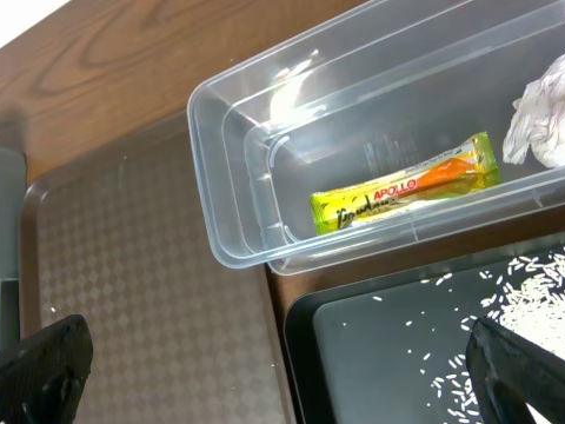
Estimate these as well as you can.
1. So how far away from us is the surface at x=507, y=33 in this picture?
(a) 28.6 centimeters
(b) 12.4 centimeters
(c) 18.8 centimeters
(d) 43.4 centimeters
(a) 28.6 centimeters
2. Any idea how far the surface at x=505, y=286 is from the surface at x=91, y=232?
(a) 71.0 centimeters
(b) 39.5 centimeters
(b) 39.5 centimeters
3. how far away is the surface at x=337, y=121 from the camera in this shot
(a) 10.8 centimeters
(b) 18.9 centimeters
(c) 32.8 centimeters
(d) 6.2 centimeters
(c) 32.8 centimeters
